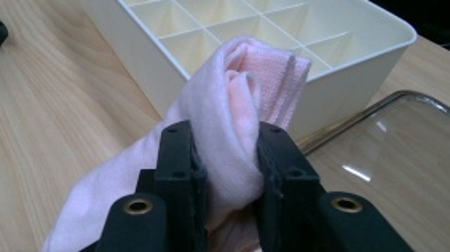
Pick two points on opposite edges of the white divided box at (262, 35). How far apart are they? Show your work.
Actual size ≈ 30.0 cm
Opposite edges: (81, 3), (396, 59)
Size in pixels = √((396 − 81)² + (59 − 3)²) = 320 px
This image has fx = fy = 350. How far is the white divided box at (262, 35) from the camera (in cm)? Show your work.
Depth = focal length × actual size ÷ size in pixels = 350 × 30.0 ÷ 320 = 32.8 cm
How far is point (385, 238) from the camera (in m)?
0.058
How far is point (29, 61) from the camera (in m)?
0.328
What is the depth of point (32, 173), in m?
0.241
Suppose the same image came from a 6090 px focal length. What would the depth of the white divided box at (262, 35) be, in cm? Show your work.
Depth = focal length × actual size ÷ size in pixels = 6090 × 30.0 ÷ 320 = 570.9 cm
